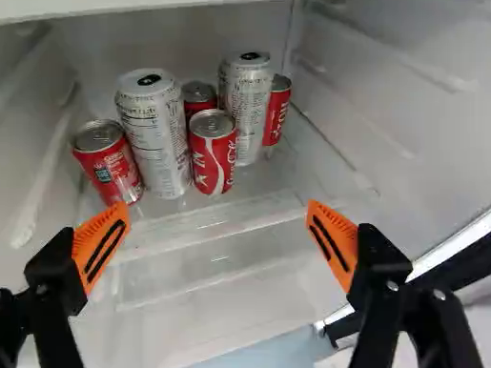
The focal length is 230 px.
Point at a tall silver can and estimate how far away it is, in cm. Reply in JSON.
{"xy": [148, 95], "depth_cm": 20.3}
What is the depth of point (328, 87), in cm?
35.7
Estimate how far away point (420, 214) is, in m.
0.258
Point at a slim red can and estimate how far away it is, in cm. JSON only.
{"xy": [281, 83], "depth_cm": 32.4}
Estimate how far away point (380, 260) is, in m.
0.108
